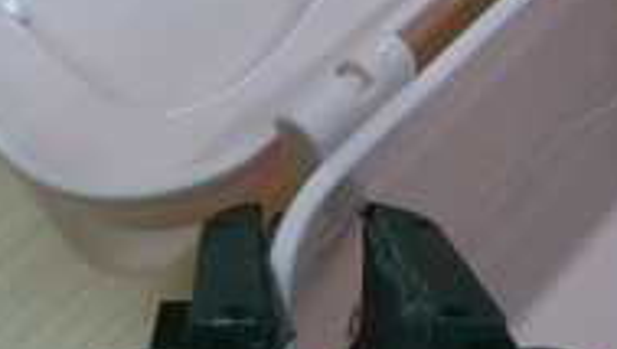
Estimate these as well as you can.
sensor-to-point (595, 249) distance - 0.225 metres
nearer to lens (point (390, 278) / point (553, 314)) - Point (390, 278)
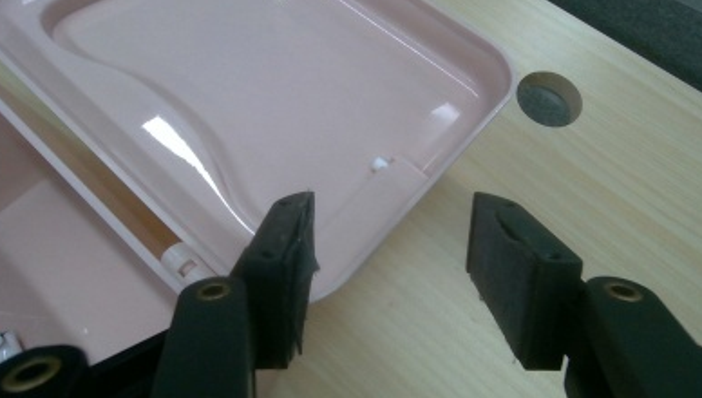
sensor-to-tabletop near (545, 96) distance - 0.305 metres
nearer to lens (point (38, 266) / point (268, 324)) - Point (268, 324)
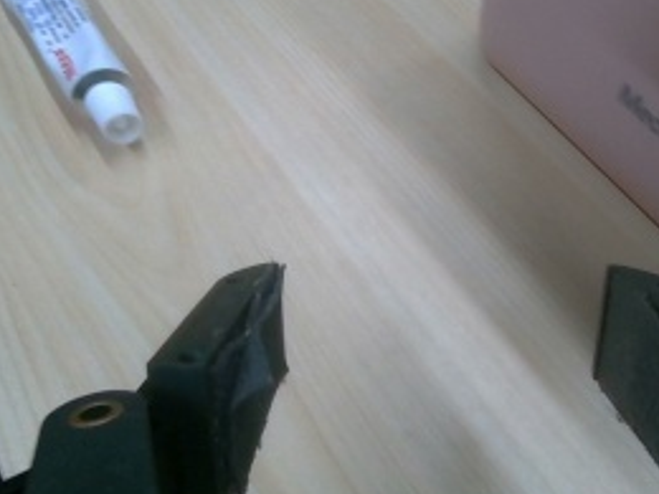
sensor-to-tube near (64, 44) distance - 0.205 metres
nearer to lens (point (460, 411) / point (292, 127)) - Point (460, 411)
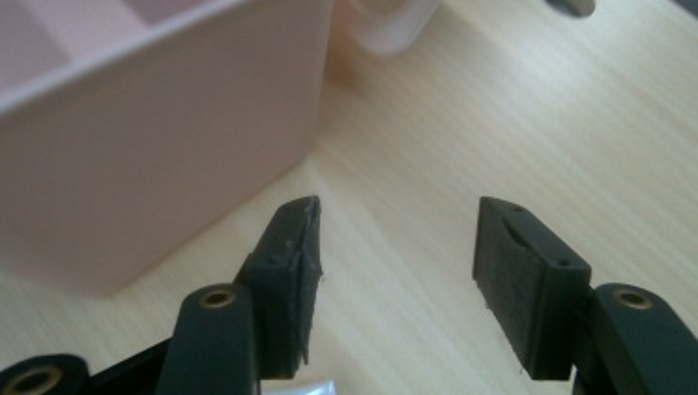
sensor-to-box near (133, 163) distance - 0.138 metres
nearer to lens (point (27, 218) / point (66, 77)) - Point (66, 77)
